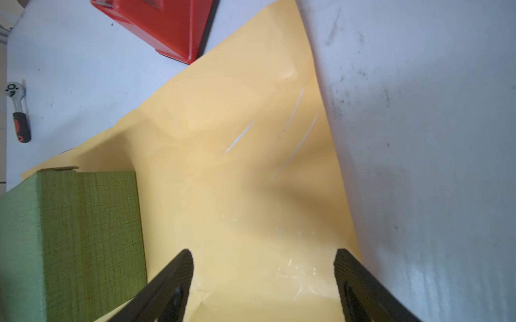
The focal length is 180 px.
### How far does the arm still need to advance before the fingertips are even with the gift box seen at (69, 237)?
1.8 inches

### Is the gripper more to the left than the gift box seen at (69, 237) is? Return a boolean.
false

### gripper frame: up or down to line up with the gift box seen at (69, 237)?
down

